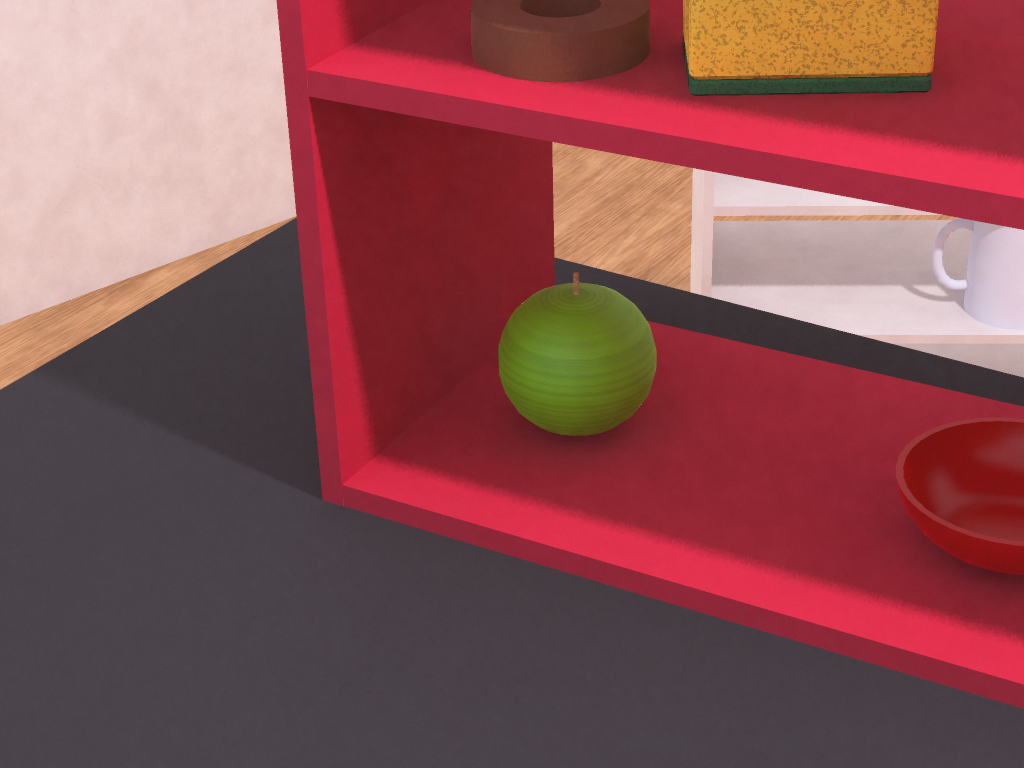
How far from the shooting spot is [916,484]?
2.589 feet

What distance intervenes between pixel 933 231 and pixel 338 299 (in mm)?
1352

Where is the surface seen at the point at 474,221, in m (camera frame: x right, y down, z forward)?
(-0.018, -0.076, 0.887)

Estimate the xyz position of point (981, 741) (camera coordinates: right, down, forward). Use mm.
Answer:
(171, 131, 691)

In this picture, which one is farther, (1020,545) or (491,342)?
(491,342)

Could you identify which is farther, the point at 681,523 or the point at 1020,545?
the point at 681,523

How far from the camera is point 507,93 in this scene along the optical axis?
70.9cm

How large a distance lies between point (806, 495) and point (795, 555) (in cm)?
4.6

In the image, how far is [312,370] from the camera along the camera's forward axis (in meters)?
0.810

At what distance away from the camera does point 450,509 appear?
814 mm

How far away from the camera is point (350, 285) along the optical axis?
0.802 m

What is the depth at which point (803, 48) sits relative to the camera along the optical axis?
0.690 meters

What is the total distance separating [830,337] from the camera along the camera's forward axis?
96.2 cm

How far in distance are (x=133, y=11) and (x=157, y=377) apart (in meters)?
1.954

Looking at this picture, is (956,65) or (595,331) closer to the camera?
(956,65)

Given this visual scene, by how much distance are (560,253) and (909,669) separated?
7.478 ft

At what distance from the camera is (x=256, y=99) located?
2991 millimetres

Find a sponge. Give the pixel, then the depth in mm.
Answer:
[808, 46], 690 mm
